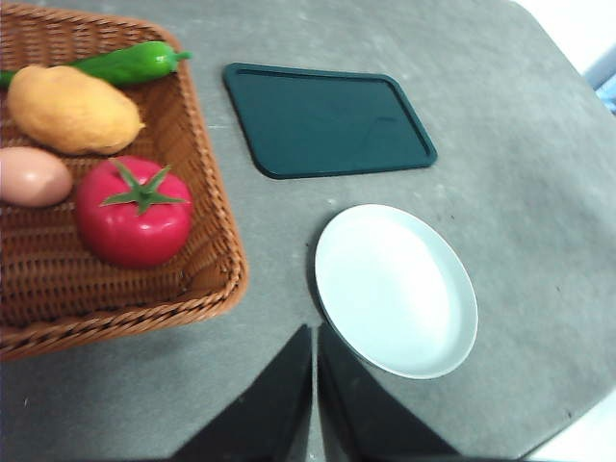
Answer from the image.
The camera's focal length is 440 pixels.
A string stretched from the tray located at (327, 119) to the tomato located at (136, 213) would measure 0.313 metres.
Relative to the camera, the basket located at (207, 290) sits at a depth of 0.334 metres.
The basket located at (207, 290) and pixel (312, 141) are 0.250 metres apart.
